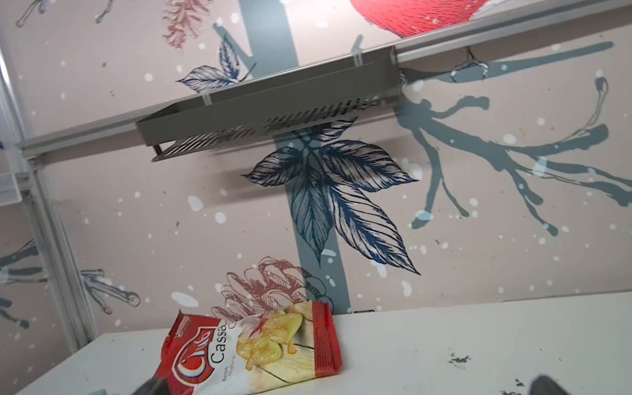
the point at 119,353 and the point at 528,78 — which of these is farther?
the point at 119,353

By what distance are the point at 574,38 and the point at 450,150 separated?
0.778 feet

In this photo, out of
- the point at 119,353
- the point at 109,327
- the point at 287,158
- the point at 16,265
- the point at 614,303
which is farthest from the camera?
the point at 109,327

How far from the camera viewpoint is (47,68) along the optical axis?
0.80m

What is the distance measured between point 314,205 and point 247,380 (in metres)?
0.30

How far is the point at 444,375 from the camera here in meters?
0.46

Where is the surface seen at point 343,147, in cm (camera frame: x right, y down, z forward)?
(5.4, -8.7, 65.4)

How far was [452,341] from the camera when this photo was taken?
515 millimetres

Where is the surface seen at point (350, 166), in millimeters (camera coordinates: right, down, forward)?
(66, -54, 657)

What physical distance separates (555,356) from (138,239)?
2.606ft

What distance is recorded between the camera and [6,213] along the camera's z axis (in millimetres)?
799

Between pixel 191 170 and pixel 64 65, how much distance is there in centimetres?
33.7

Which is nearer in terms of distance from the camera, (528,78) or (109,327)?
(528,78)

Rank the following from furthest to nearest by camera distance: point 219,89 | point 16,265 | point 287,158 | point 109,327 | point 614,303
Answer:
1. point 109,327
2. point 16,265
3. point 287,158
4. point 219,89
5. point 614,303

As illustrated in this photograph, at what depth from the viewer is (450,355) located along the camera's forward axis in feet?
1.60

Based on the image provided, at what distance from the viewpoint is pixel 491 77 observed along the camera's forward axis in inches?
21.76

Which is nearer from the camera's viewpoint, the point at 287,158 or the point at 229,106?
the point at 229,106

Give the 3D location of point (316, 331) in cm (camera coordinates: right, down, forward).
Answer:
(0.4, 19.7, 57.3)

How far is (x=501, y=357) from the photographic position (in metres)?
0.46

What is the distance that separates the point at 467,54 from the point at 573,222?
12.30 inches

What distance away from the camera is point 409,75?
0.59 meters

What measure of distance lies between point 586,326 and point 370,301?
348mm

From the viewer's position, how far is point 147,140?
0.58 m
